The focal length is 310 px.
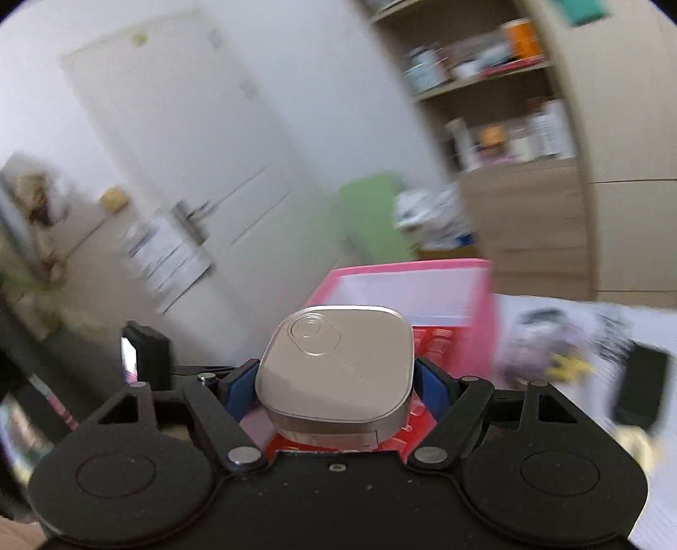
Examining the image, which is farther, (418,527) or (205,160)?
(205,160)

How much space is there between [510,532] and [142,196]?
1.441 meters

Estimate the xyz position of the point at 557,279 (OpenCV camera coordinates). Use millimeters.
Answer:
(871, -41, 1023)

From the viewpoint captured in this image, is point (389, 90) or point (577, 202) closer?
point (577, 202)

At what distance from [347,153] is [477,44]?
933 millimetres

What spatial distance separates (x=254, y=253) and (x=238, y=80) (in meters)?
0.984

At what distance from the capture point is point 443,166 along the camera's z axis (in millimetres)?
1043

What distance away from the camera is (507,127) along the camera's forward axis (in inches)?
34.62

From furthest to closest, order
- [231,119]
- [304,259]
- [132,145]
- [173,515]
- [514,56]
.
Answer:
[304,259] > [231,119] > [132,145] > [514,56] > [173,515]

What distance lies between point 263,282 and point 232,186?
0.506 meters

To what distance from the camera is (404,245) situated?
1.768 meters

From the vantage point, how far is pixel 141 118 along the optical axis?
1058 mm

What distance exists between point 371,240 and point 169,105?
1.386 metres

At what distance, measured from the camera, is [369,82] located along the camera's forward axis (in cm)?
122.1

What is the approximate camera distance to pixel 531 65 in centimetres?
60.1

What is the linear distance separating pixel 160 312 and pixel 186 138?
0.809 metres

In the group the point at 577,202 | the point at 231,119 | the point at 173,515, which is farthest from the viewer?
the point at 231,119

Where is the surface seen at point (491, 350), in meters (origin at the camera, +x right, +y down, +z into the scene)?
(0.168, 0.066, 0.309)

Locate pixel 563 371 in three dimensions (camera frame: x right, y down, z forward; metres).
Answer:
(0.241, 0.087, 0.263)

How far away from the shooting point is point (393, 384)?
4.35 inches

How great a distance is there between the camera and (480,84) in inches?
36.39

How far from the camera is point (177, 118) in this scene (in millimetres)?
1184

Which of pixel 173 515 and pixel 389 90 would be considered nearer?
pixel 173 515
